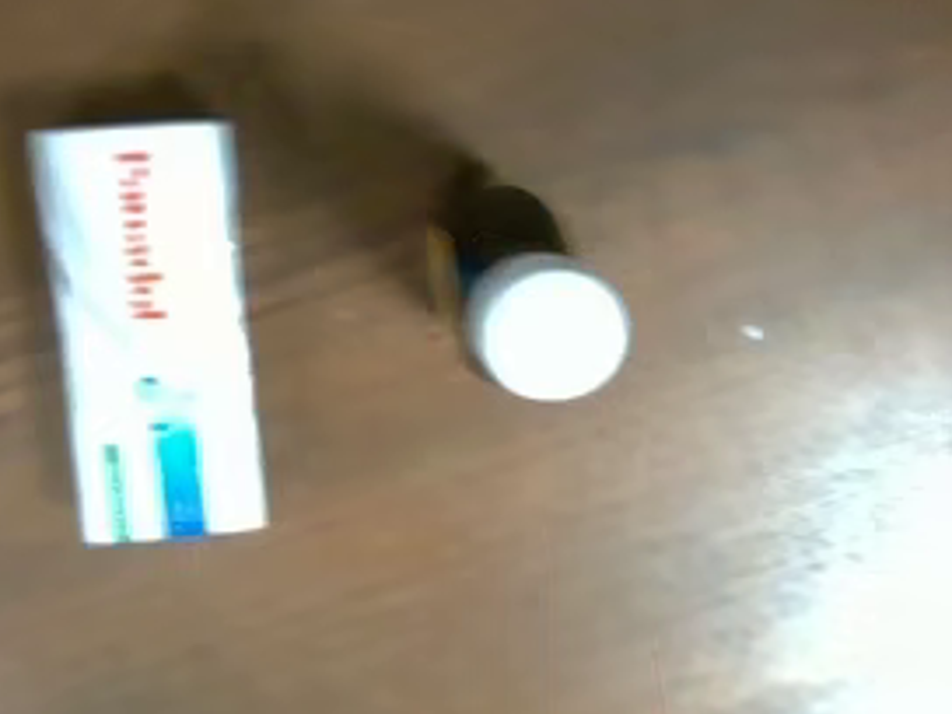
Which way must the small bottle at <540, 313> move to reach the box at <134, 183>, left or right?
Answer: left
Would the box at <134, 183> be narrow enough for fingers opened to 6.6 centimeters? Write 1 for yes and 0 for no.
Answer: 1
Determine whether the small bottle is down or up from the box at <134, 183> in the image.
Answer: down
